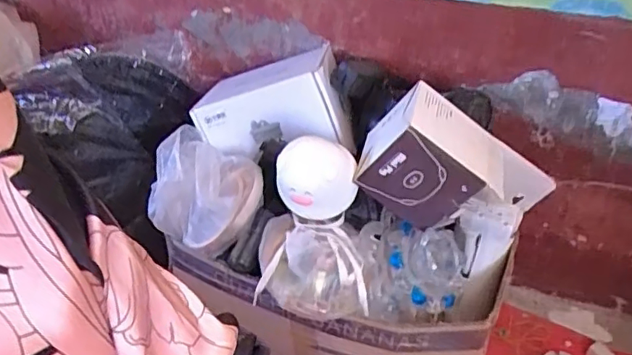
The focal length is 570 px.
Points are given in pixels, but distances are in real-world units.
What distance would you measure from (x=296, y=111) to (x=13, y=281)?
61.3 centimetres

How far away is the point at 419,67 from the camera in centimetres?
87.8

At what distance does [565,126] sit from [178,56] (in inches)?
24.48

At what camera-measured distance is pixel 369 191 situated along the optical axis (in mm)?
666

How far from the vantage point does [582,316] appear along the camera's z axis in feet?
3.23

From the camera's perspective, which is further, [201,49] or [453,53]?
[201,49]

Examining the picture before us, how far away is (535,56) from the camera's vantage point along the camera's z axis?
0.79m

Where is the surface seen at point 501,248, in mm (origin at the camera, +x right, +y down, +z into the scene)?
(222, 85, 679)

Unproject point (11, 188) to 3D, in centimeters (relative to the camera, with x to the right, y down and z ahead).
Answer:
(-10.5, 0.4, 19.6)

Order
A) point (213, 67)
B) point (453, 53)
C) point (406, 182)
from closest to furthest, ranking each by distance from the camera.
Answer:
point (406, 182)
point (453, 53)
point (213, 67)

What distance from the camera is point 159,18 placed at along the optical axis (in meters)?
0.98

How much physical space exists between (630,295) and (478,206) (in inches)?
18.14

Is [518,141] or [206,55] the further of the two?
[206,55]

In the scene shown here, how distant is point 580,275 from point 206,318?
2.697 ft

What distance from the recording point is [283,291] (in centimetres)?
63.4

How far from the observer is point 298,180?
63.0cm

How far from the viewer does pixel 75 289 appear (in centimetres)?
20.5

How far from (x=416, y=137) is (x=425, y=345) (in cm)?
24.9

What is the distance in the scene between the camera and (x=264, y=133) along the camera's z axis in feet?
2.60

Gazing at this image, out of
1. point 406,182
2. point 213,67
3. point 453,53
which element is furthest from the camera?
point 213,67

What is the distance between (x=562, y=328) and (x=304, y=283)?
55.7 centimetres

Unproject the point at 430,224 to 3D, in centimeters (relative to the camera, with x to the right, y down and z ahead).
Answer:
(13.5, 5.5, 66.5)
